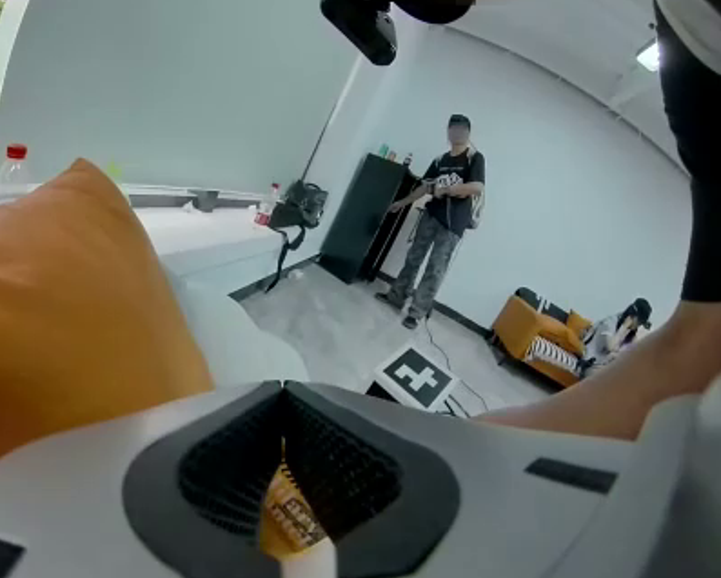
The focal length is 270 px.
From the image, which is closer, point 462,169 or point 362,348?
point 362,348

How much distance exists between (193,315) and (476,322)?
2920mm

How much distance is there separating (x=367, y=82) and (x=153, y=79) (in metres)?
1.523

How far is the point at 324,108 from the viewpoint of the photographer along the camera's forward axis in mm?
1462

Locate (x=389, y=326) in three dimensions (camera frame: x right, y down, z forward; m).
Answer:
(0.209, 0.265, 2.030)

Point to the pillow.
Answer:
[0,320]

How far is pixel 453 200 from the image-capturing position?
6.340 feet

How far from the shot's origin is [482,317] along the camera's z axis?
2964mm

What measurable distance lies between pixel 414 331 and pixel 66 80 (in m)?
2.306

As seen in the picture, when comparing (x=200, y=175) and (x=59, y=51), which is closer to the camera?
(x=59, y=51)

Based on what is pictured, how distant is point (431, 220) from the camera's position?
6.785 feet

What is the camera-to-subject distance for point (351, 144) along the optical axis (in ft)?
5.571

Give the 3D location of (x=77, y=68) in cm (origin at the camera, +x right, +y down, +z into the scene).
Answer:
(-54.3, -44.3, 24.5)

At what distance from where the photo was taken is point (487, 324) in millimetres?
2979

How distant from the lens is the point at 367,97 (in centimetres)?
159.3

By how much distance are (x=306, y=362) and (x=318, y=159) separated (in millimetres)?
1330

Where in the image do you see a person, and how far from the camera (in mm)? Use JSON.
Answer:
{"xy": [438, 213], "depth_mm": 2011}

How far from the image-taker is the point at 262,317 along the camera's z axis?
128.3cm
